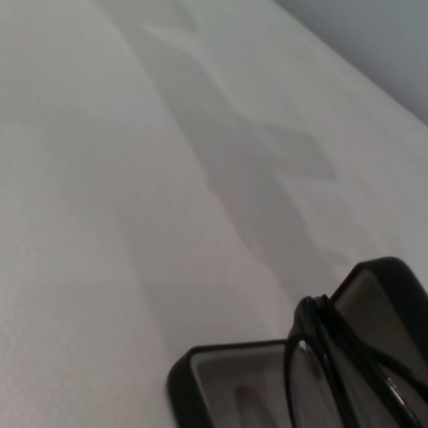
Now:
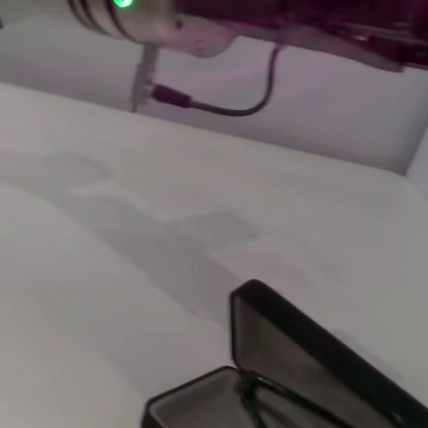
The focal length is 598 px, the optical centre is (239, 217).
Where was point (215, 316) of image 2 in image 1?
[271, 263]
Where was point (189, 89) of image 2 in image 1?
out of view
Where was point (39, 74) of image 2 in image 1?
out of view
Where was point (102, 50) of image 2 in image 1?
out of view
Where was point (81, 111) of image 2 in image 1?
out of view
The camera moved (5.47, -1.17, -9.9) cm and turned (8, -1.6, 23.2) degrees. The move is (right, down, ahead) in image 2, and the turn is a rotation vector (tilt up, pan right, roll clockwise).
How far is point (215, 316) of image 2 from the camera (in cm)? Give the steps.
Match in image 1: (271, 263)
Lens distortion: small
Corrected for the turn = (271, 263) rotated by (-8, 1.6, -23.2) degrees = (321, 326)
Disparity in x = 321 - 215 = 106 px
Pixels from centre = 321 - 239 = 82 px
Depth = (focal length * move right - pixels from centre * move ahead) / disparity = (598 * 5.47 - 82 * (-9.9)) / 106 = (3271.06 - (-811.8)) / 106 = 4082.86 / 106 = 38.5 cm
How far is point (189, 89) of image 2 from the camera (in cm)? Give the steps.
Match in image 1: out of view, so can't triangulate
Estimated depth ~ 71.1 cm
